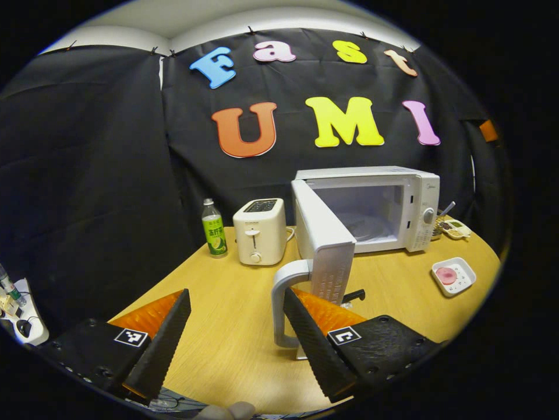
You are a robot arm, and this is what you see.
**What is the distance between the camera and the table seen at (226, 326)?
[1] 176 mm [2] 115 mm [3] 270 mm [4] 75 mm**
[3] 270 mm

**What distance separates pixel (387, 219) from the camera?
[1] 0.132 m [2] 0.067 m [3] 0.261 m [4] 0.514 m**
[4] 0.514 m

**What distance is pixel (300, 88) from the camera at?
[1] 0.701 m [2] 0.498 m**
[1] 0.701 m

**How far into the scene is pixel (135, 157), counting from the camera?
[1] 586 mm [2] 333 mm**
[1] 586 mm

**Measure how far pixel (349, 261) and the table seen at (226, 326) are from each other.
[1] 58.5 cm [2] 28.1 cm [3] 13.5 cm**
[2] 28.1 cm

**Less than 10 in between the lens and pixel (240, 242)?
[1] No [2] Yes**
[1] No

